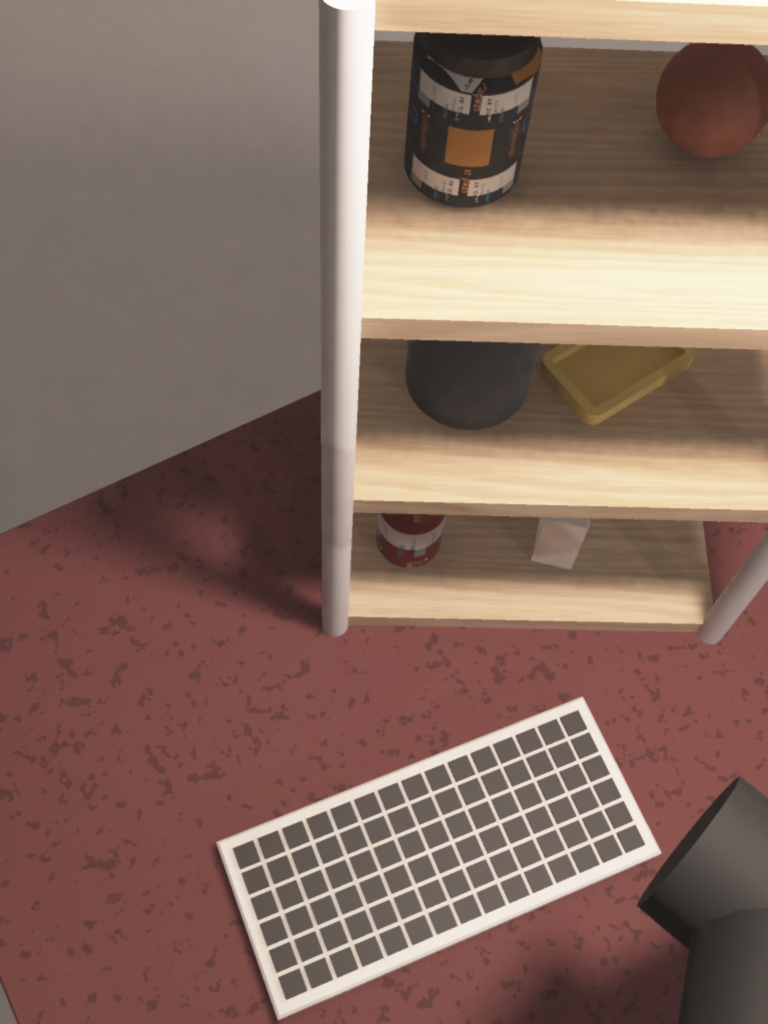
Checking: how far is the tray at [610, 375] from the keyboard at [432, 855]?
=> 0.368 m.
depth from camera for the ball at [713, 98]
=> 0.632 m.
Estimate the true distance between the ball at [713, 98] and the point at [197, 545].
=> 0.558 m.
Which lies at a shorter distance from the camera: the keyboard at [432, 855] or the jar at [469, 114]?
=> The jar.
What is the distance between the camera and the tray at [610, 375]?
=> 0.847 m.
